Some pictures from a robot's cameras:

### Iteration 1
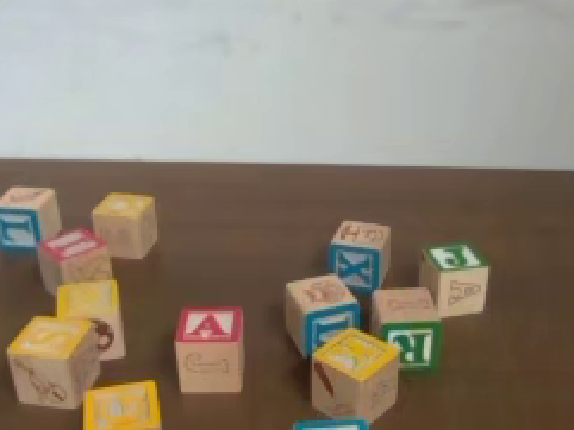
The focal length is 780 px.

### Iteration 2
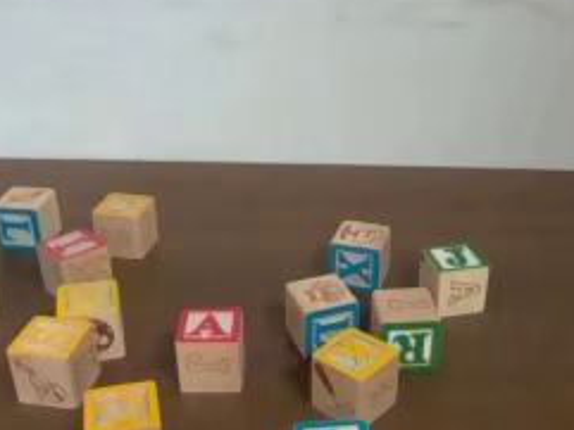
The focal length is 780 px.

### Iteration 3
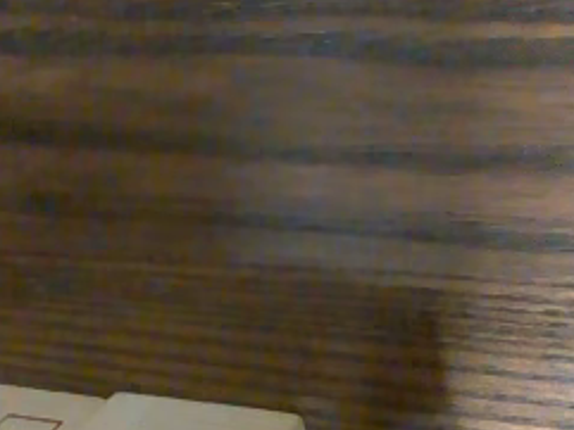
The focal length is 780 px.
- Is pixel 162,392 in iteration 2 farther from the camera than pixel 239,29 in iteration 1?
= no

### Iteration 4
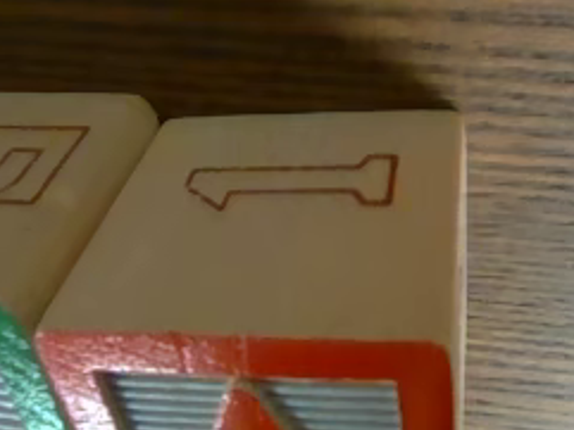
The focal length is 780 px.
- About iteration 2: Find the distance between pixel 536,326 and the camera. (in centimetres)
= 42.5
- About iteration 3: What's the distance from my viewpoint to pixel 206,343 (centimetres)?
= 10.4
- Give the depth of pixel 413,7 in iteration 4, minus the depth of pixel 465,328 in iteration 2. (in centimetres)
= -35.6
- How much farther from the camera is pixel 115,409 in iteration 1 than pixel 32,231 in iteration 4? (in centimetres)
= 26.1
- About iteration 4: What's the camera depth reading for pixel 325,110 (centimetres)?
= 7.6
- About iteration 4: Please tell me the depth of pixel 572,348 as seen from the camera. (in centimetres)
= 8.8
